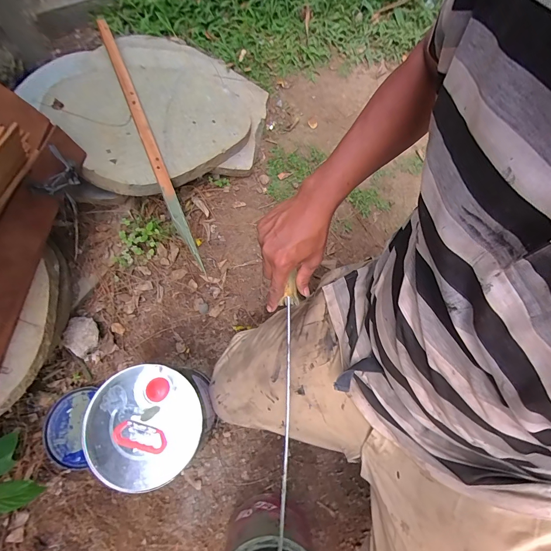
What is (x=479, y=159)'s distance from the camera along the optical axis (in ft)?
0.683

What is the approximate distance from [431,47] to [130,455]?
2.130 ft

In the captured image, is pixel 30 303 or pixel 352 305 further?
pixel 30 303

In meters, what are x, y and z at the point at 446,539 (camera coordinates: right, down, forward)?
(0.194, 0.299, 0.375)

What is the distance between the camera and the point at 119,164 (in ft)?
2.435

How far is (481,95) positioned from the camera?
0.206 meters

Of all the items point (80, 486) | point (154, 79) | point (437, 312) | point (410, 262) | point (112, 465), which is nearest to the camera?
point (437, 312)

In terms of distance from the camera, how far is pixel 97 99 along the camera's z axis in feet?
2.592

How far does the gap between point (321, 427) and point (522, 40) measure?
481mm

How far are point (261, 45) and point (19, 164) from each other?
88.6cm

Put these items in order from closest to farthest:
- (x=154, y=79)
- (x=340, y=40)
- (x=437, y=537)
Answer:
(x=437, y=537)
(x=154, y=79)
(x=340, y=40)

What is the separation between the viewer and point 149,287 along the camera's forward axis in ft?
2.594

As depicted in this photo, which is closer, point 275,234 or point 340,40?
point 275,234

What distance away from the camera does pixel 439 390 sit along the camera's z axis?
0.314 m

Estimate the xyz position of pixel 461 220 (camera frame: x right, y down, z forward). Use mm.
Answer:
(130, -39, 231)

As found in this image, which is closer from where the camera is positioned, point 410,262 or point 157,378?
point 410,262

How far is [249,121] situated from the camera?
88.6 cm

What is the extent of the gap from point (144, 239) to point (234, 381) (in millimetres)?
412

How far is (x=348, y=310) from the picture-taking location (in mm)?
492

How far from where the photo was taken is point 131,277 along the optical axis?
79.0 cm

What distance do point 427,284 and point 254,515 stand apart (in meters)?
0.530

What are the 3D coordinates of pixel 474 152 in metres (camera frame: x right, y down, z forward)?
(0.128, -0.079, 0.213)

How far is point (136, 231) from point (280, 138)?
1.595ft
